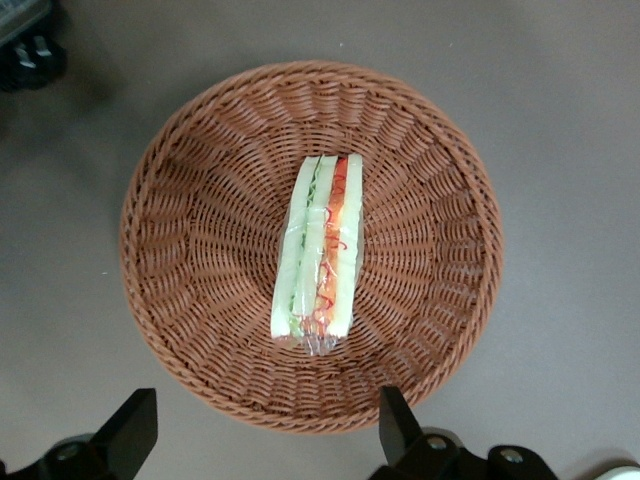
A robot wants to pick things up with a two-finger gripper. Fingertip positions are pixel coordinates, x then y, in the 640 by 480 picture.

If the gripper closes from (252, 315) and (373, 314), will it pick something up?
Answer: Yes

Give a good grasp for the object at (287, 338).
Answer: [[249, 294], [371, 323]]

